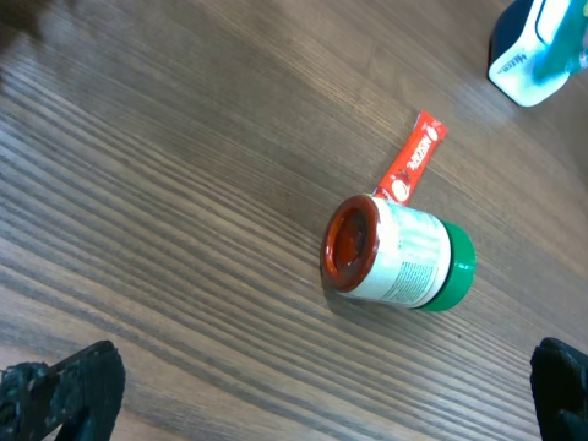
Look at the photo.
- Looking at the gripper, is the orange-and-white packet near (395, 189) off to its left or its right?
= right
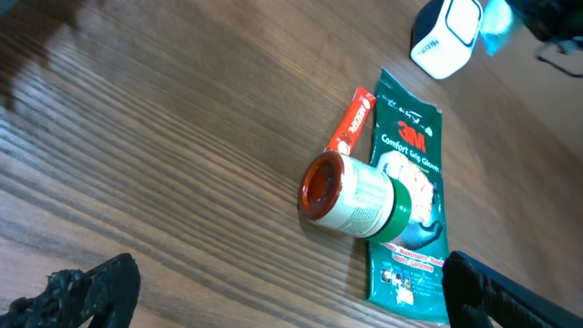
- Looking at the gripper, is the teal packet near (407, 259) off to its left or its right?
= right
